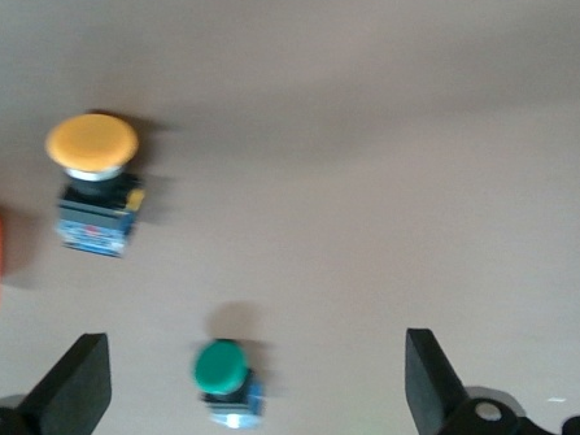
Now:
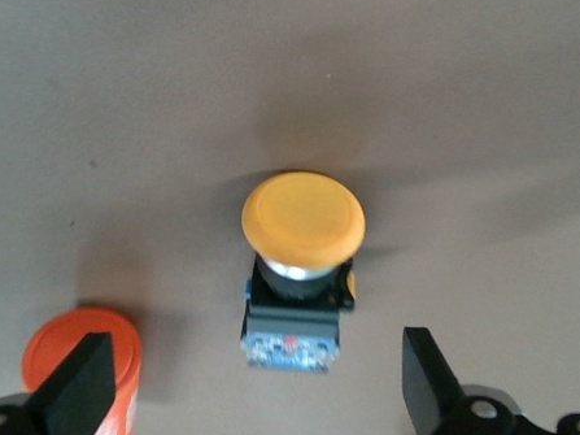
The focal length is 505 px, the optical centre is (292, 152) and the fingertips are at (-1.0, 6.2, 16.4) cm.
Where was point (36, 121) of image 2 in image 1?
out of view
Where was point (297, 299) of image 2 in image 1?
[90, 197]
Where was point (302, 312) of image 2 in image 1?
[94, 207]
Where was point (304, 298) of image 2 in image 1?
[94, 196]
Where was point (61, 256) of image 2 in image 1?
out of view
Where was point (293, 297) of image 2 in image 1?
[87, 195]
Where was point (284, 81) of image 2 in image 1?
[87, 51]
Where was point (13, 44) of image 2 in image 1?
out of view
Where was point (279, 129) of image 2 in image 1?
[89, 82]
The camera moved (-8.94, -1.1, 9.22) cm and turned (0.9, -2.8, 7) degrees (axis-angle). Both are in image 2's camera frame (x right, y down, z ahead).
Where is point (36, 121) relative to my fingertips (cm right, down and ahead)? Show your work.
In image 1: out of view, so can't triangulate
Estimated depth ~ 16.5 cm
Right of the camera = (x - centre x) * depth / focal length = (36 - 292) * 16.5 / 505 = -8.4 cm
Down from the camera = (y - centre y) * depth / focal length = (121 - 152) * 16.5 / 505 = -1.0 cm
From the fingertips = (right, down, depth) - fingertips = (-8.4, -1.0, 16.5) - (-1.0, 6.2, 16.4) = (-7.4, -7.2, 0.1) cm
Would closing now pinch that exact spot? no
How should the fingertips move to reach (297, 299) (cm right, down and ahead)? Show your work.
In image 1: (90, 197)
Lens distortion: small
Without the rotation = (90, 197) rotated by (-0.9, 2.8, -7) degrees = (125, 227)
Disparity in x = 125 - 297 = -172 px
Pixels from centre = 125 - 292 = -167 px
Depth = (focal length * move right - pixels from centre * move ahead) / disparity = (505 * (-8.94) - (-167) * 9.22) / (-172) = (-4514.7 - (-1539.74)) / (-172) = -2974.96 / (-172) = 17.3 cm
Right of the camera = (x - centre x) * depth / focal length = (297 - 292) * 17.3 / 505 = 0.2 cm
Down from the camera = (y - centre y) * depth / focal length = (299 - 152) * 17.3 / 505 = 5.0 cm
From the fingertips = (right, down, depth) - fingertips = (0.2, 5.0, 17.3) - (-1.0, 6.2, 16.4) = (1.2, -1.2, 0.9) cm
Would closing now pinch that exact spot? maybe
